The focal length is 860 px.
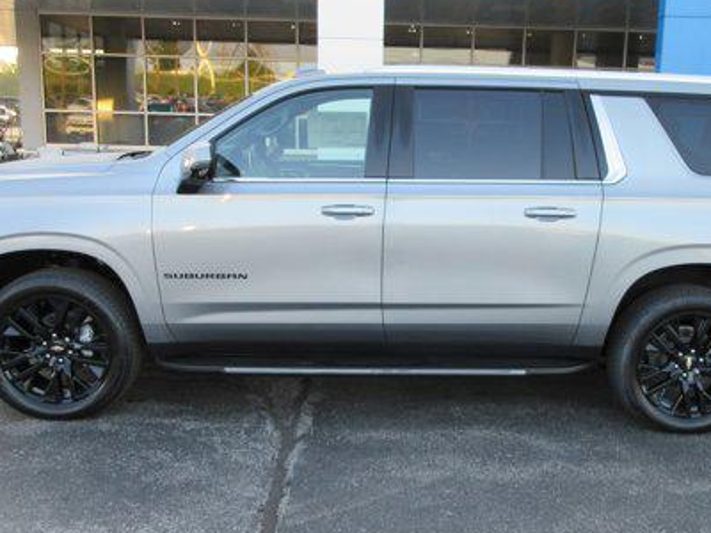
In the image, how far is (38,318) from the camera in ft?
16.2

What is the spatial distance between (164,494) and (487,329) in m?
1.88

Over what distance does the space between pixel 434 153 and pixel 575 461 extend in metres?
1.82

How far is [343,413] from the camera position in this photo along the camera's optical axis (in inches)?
203

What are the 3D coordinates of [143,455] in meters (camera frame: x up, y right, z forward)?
(-0.99, -1.10, 4.56)

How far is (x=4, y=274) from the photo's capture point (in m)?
5.06

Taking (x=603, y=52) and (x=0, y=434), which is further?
(x=603, y=52)

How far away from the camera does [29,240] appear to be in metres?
4.80

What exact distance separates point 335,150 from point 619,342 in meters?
1.93

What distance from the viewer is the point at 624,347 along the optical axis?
4.73 m

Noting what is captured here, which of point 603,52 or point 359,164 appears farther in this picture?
point 603,52

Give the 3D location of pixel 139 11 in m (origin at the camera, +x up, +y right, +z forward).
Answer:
(5.70, -4.80, 19.91)

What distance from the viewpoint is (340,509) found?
3936 mm

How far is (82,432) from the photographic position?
4.87m

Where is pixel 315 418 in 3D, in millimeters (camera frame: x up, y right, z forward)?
(-893, -232, 5078)

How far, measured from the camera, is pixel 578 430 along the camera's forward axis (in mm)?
4886

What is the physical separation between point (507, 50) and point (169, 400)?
16.9 meters

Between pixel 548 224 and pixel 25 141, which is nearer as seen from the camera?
pixel 548 224

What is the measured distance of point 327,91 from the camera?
4.83m

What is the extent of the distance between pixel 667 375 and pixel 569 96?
66.3 inches

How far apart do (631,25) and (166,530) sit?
57.9 feet
